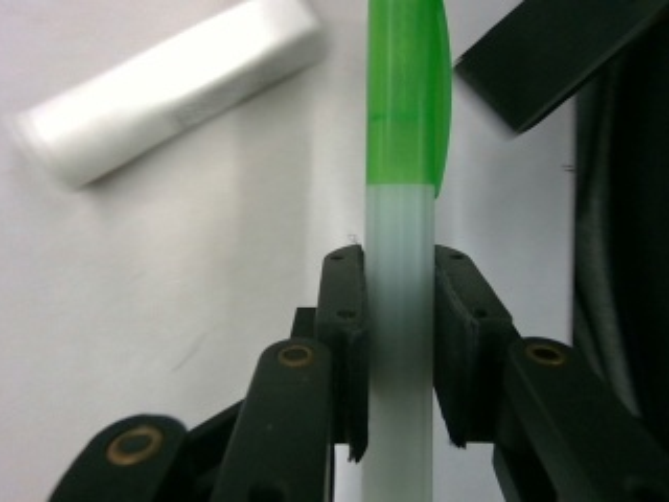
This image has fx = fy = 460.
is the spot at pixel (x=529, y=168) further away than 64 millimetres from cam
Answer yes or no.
yes
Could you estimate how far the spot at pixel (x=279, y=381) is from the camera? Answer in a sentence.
Its depth is about 65 millimetres.
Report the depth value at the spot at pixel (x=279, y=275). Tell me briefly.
Around 147 millimetres.
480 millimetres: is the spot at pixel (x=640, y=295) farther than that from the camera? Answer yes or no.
no
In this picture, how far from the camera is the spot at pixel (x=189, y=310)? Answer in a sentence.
That's 144 millimetres.
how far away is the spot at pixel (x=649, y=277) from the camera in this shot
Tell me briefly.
Roughly 215 millimetres from the viewpoint.
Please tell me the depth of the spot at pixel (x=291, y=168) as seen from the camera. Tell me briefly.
Looks like 152 millimetres.
